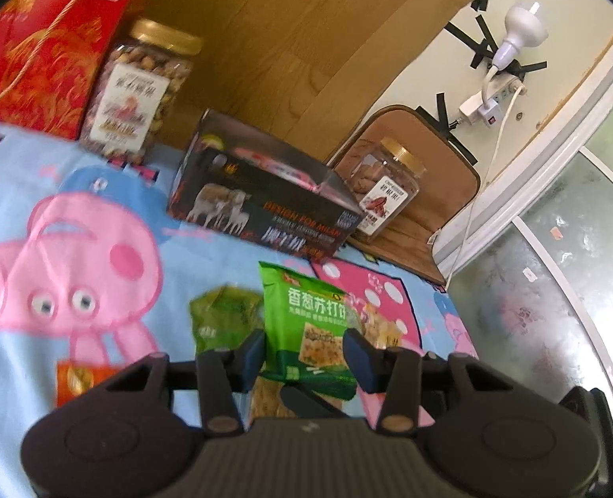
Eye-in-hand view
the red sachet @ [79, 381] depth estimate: 11.5cm
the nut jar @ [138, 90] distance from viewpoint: 21.8cm
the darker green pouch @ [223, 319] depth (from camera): 20.1cm
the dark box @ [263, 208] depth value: 27.7cm
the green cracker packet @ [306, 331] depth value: 15.0cm
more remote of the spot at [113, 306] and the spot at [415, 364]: The spot at [113, 306]
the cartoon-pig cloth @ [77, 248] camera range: 16.7cm
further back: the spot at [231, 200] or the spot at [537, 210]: The spot at [537, 210]
